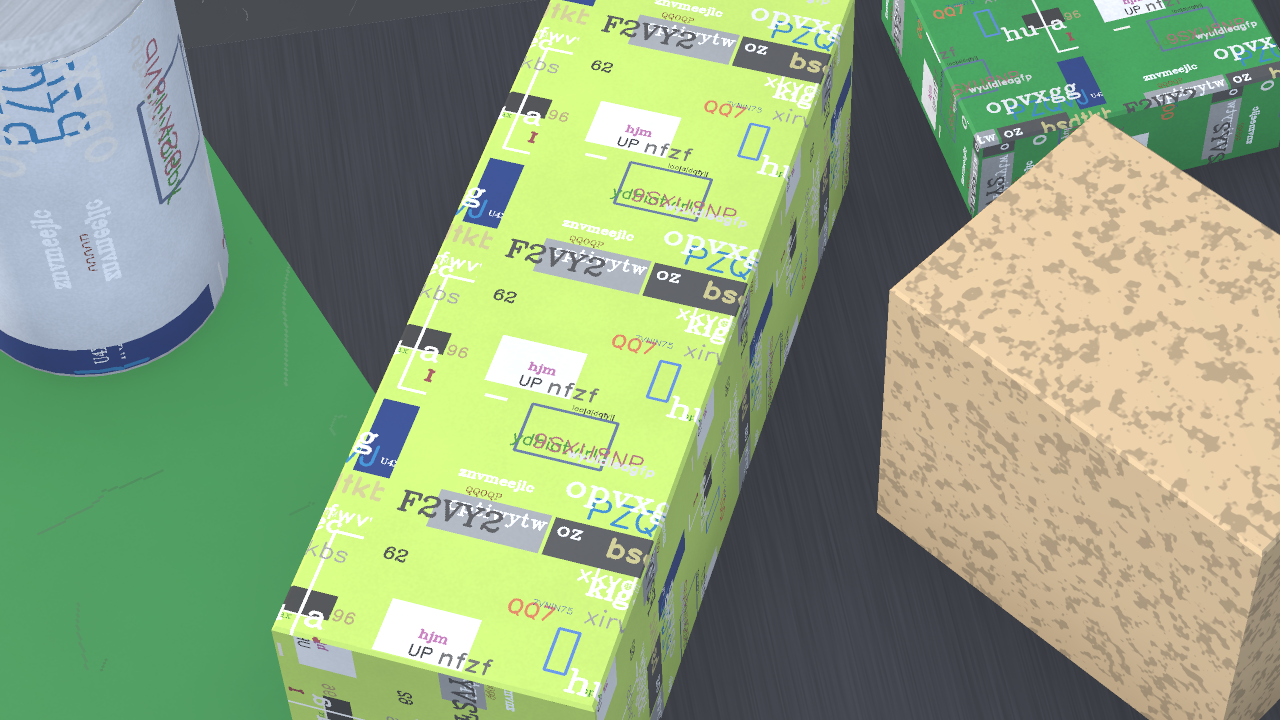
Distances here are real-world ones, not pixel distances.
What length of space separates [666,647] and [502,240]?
0.100m

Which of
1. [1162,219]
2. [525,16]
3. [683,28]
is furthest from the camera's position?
[525,16]

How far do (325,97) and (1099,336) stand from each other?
0.256 m

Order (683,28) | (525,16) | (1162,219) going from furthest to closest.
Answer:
1. (525,16)
2. (683,28)
3. (1162,219)

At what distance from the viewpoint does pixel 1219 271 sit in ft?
2.207

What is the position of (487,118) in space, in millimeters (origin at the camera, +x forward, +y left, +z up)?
(823, 41, 64)

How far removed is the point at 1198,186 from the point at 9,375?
299mm

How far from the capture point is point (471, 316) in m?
0.693

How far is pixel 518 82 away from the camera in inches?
28.92

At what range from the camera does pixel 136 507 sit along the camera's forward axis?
2.461 ft

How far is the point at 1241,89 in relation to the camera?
0.784 meters

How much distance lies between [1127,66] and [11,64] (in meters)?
0.284

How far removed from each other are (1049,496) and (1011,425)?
0.019 meters

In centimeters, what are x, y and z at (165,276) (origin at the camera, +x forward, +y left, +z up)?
(75.3, 11.5, 2.0)

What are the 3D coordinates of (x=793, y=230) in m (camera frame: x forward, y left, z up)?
(0.738, -0.037, 0.031)

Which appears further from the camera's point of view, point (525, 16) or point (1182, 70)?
point (525, 16)

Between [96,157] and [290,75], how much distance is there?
133 millimetres

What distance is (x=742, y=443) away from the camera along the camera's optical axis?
2.410ft

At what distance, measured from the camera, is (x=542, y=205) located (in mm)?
712

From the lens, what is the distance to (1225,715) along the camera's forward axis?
680 mm

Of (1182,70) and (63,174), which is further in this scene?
(1182,70)

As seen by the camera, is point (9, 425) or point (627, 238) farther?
point (9, 425)

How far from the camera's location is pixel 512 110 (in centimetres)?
72.9
